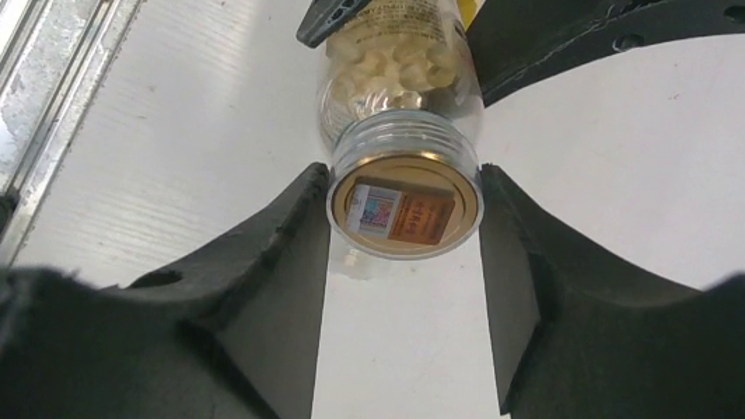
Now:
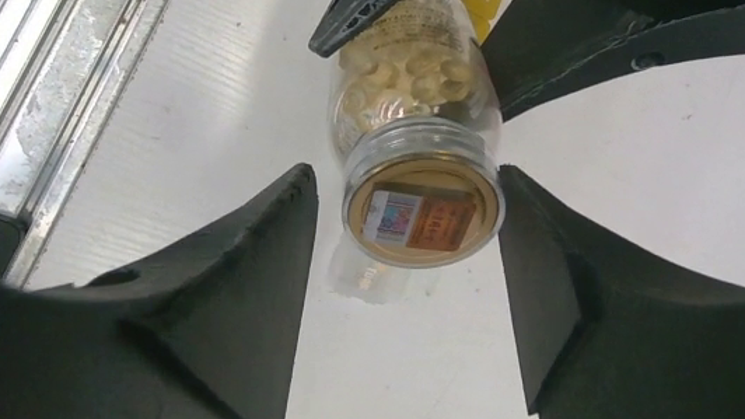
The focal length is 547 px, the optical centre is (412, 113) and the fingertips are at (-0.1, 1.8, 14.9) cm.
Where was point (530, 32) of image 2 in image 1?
[514, 15]
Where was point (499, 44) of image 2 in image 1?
[485, 26]
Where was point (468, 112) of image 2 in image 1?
[453, 99]
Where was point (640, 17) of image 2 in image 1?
[619, 0]
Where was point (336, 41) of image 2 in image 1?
[322, 32]
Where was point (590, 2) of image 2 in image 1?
out of view
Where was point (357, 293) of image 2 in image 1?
[343, 270]
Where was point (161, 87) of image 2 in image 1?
[146, 66]
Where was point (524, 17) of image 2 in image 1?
[508, 0]
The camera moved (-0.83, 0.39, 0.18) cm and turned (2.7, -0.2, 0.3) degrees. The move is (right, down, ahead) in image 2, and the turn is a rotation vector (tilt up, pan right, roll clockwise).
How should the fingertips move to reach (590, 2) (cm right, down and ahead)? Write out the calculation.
Same point in image 1: out of view, so can't triangulate
Depth by eye ≈ 17.8 cm
Right of the camera = (x − centre x) × depth ÷ focal length = (590 − 412) × 17.8 ÷ 547 = 5.8 cm
Down from the camera = (y − centre y) × depth ÷ focal length = (2 − 113) × 17.8 ÷ 547 = -3.6 cm
From the fingertips = (right, down, depth) − fingertips = (5.8, -3.6, 17.8) − (-0.1, 1.8, 14.9) = (5.9, -5.4, 2.9) cm
Between the fingers? no
